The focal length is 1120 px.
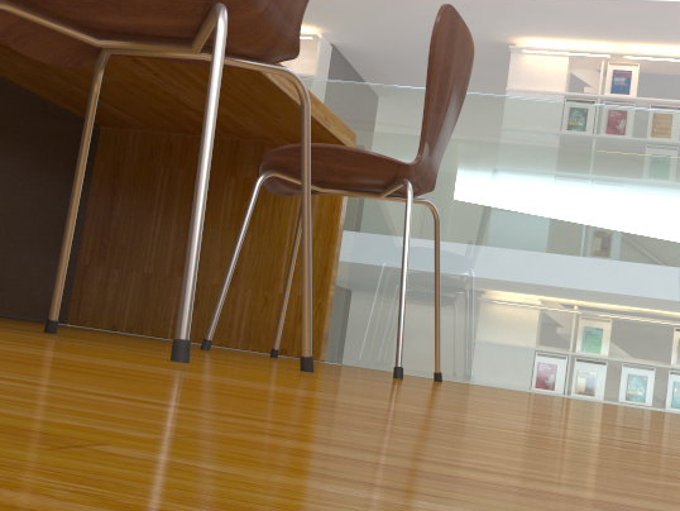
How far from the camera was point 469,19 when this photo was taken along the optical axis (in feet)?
28.7

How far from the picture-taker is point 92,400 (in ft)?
1.25

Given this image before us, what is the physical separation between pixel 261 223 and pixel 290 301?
22 centimetres

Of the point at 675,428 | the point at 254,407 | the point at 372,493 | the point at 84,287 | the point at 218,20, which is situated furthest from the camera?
the point at 84,287

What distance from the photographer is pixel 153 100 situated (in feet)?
8.70

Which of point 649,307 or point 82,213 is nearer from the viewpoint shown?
point 649,307

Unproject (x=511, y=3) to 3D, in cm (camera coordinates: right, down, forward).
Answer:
(127, -186, 823)

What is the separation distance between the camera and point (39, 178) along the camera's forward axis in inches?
112

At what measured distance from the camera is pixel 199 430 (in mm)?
321

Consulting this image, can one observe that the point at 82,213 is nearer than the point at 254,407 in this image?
No

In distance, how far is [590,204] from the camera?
9.57 feet

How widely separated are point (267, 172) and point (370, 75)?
8947 millimetres

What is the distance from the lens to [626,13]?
26.6 feet

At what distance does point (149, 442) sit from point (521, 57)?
9.20m

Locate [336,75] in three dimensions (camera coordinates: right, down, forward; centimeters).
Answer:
(-3, -165, 1020)

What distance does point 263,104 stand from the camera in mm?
2524

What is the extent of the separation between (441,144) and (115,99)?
90 cm

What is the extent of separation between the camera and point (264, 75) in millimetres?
2249

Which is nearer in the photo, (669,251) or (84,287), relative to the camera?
(669,251)

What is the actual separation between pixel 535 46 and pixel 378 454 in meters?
9.18

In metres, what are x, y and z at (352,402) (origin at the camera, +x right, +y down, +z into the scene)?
(0.01, 0.09, 0.66)

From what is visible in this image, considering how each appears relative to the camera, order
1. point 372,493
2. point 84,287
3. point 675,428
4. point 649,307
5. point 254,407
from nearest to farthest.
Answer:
point 372,493 → point 254,407 → point 675,428 → point 649,307 → point 84,287

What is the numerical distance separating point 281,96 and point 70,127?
79cm
